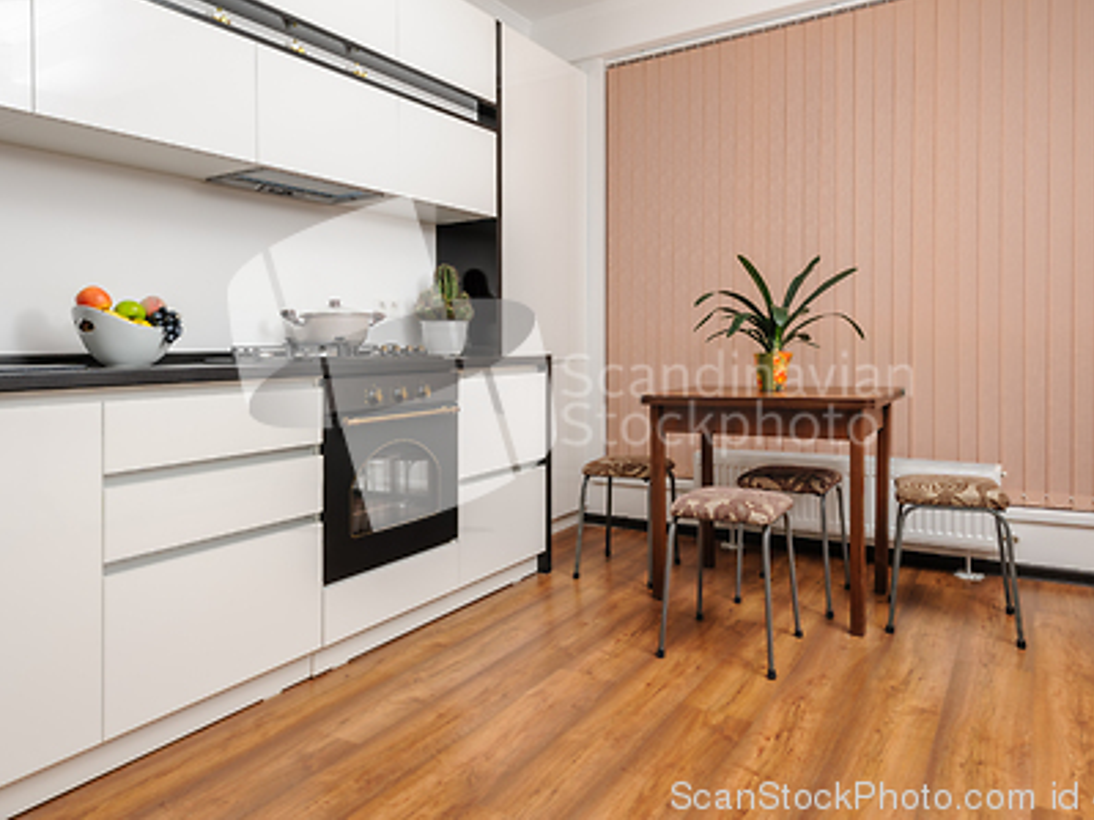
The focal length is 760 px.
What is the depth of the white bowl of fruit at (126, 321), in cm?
200.8
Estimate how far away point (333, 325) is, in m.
2.826
